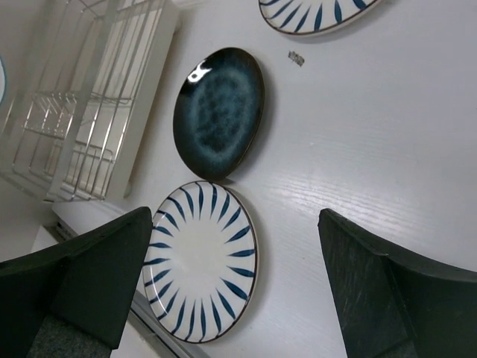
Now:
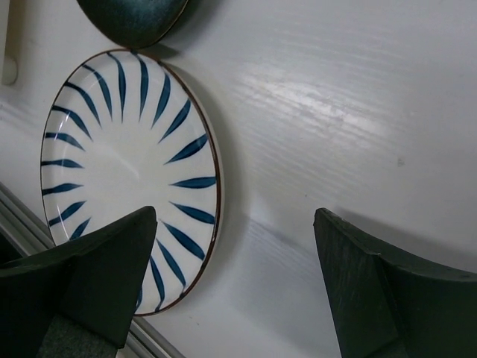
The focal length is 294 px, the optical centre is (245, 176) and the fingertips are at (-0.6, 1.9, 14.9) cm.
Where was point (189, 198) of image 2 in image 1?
[238, 263]
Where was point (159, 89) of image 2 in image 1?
[223, 201]
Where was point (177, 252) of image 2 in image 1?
[230, 297]
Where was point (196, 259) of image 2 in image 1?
[241, 300]
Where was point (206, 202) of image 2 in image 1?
[248, 264]
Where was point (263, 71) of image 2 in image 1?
[279, 192]
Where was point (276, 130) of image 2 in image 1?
[286, 222]
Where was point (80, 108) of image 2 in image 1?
[174, 212]
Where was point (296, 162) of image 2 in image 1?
[297, 240]
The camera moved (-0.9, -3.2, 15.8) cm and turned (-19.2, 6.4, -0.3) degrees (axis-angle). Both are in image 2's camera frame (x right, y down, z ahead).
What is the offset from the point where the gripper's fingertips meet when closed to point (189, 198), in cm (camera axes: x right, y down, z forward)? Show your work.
Same point in image 1: (238, 263)
Lens distortion: small
With the camera's turn undone = (238, 263) rotated by (19.2, -6.4, 0.3) degrees = (205, 162)
Shift in y = 162 - 198 = -36 px
Pixels from centre = 162 - 176 = -14 px
Depth = (focal length * move down - pixels from centre * move ahead) / shift = (294 * (-3.2) - (-14) * 15.8) / (-36) = (-940.8 - (-221.2)) / (-36) = -719.6 / (-36) = 20.0 cm
Right of the camera = (x - centre x) * depth / focal length = (189 - 245) * 20.0 / 294 = -3.8 cm
Down from the camera = (y - centre y) * depth / focal length = (198 - 176) * 20.0 / 294 = 1.5 cm
From the fingertips = (right, down, depth) - fingertips = (-3.8, 1.5, 20.0) - (-0.6, 1.9, 14.9) = (-3.2, -0.4, 5.1) cm
Between the fingers? no
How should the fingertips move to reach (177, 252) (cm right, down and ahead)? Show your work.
Same point in image 1: (230, 297)
Lens distortion: small
With the camera's turn undone = (230, 297) rotated by (19.2, -6.4, 0.3) degrees = (198, 193)
Shift in y = 193 - 252 = -59 px
Pixels from centre = 193 - 176 = 17 px
Depth = (focal length * move down - pixels from centre * move ahead) / shift = (294 * (-3.2) - 17 * 15.8) / (-59) = (-940.8 - 268.6) / (-59) = -1209.4 / (-59) = 20.5 cm
Right of the camera = (x - centre x) * depth / focal length = (177 - 245) * 20.5 / 294 = -4.7 cm
Down from the camera = (y - centre y) * depth / focal length = (252 - 176) * 20.5 / 294 = 5.3 cm
From the fingertips = (right, down, depth) - fingertips = (-4.7, 5.3, 20.5) - (-0.6, 1.9, 14.9) = (-4.1, 3.4, 5.6) cm
Between the fingers? no
